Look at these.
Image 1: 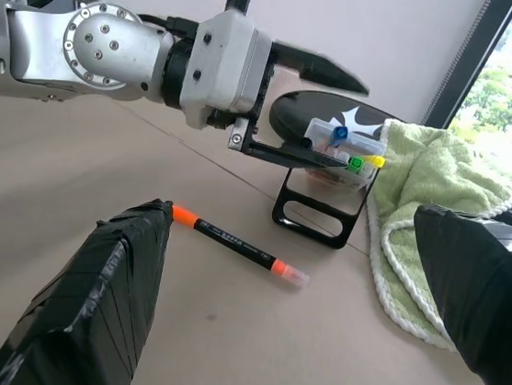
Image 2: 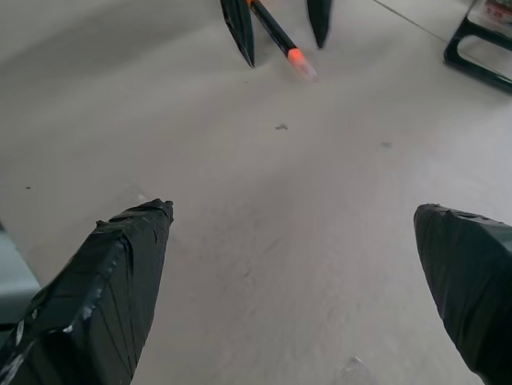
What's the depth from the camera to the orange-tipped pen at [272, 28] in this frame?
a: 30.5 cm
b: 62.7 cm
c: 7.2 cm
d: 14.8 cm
a
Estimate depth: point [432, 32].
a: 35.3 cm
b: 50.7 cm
a
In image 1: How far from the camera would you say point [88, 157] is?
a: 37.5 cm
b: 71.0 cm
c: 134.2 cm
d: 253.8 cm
a
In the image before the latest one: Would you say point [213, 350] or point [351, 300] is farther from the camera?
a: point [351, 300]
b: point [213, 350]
a
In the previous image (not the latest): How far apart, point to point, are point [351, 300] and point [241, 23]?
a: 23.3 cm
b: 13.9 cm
a
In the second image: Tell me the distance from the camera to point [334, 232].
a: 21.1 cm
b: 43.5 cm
a
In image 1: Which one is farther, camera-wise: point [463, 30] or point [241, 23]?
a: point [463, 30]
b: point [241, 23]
a
